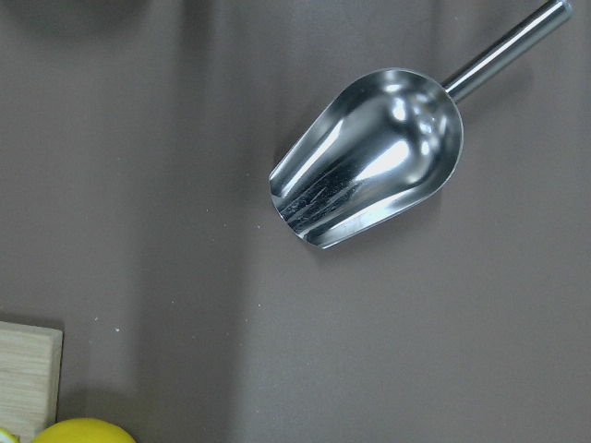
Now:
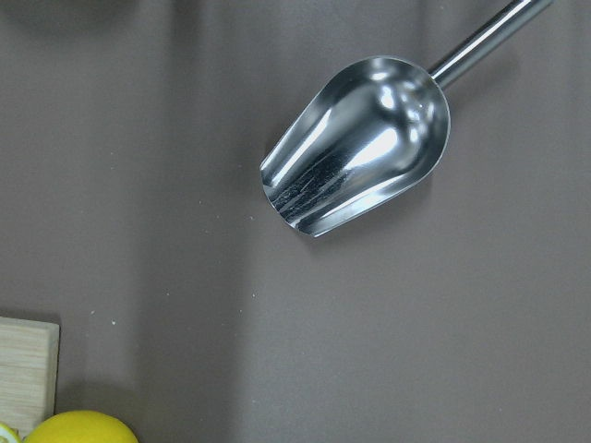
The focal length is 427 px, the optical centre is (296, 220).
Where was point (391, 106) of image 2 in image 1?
[403, 118]
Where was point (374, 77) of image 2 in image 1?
[386, 88]
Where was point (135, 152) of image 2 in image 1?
[142, 158]
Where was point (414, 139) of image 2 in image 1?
[425, 152]
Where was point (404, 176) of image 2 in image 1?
[414, 190]
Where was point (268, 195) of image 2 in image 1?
[276, 205]
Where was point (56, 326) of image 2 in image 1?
[59, 332]
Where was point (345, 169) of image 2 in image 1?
[355, 180]
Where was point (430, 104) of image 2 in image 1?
[443, 118]
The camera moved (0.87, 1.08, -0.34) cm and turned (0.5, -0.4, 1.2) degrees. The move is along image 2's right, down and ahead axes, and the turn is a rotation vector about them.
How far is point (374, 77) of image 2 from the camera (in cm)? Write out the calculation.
Same point in image 1: (386, 88)
Lens distortion: small
Corrected for the turn = (386, 88) rotated by (-0.5, 0.4, -1.2) degrees = (386, 90)
Disparity in y = 90 - 77 = 13 px
Pixels from centre = 90 - 220 = -130 px
Depth = (focal length * move down - pixels from centre * move ahead) / disparity = (427 * 1.08 - (-130) * (-0.34)) / 13 = (461.16 - 44.2) / 13 = 416.96 / 13 = 32.1 cm
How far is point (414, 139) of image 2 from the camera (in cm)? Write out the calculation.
Same point in image 1: (425, 152)
Lens distortion: small
Corrected for the turn = (425, 152) rotated by (-0.5, 0.4, -1.2) degrees = (427, 153)
Disparity in y = 153 - 139 = 14 px
Pixels from centre = 153 - 220 = -67 px
Depth = (focal length * move down - pixels from centre * move ahead) / disparity = (427 * 1.08 - (-67) * (-0.34)) / 14 = (461.16 - 22.78) / 14 = 438.38 / 14 = 31.3 cm
